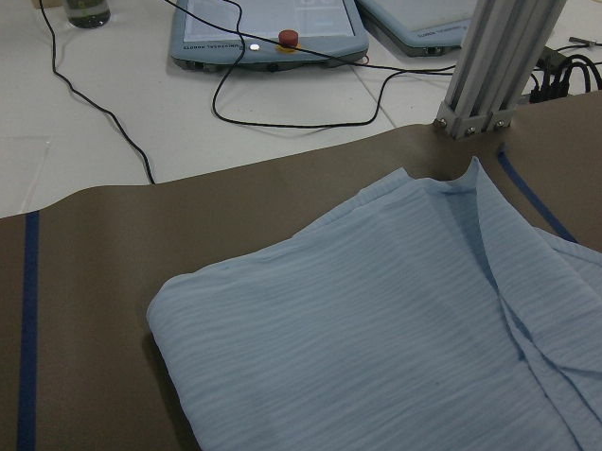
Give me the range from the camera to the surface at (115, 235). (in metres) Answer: Depth: 0.337 m.
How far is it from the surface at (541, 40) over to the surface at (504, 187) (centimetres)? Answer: roughly 12.2 cm
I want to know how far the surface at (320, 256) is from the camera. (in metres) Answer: I'd estimate 0.331 m.
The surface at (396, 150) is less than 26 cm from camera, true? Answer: No
